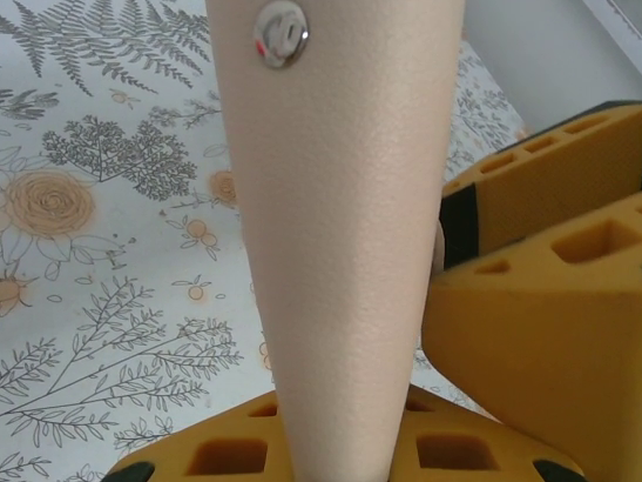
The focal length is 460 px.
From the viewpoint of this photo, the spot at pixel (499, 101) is 64.5 centimeters away.
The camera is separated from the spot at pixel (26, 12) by 29.4 centimeters.
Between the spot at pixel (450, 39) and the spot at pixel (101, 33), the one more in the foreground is the spot at pixel (450, 39).
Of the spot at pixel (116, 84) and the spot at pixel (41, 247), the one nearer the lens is the spot at pixel (41, 247).
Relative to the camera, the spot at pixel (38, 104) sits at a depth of 26.9 centimeters.
